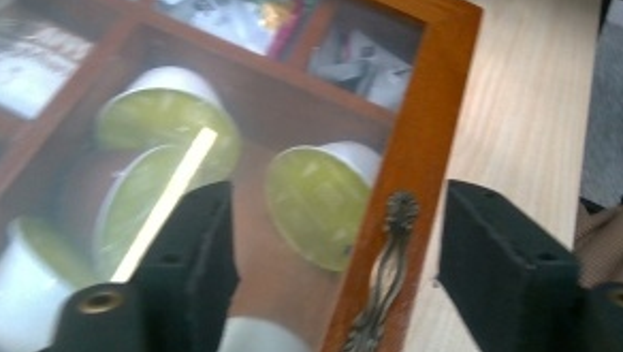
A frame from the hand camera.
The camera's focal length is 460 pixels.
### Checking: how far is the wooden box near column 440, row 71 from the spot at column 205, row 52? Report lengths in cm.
approx. 9.3 cm

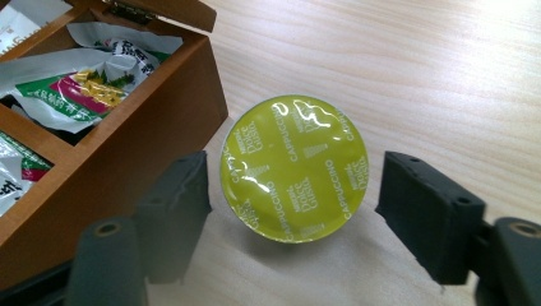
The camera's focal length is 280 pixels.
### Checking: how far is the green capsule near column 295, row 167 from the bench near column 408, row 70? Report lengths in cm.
approx. 12.2 cm

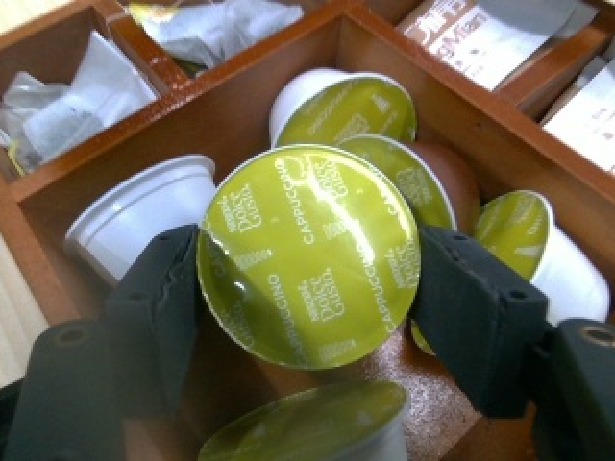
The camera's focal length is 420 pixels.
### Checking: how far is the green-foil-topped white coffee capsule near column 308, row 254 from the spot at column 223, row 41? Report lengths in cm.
approx. 9.2 cm

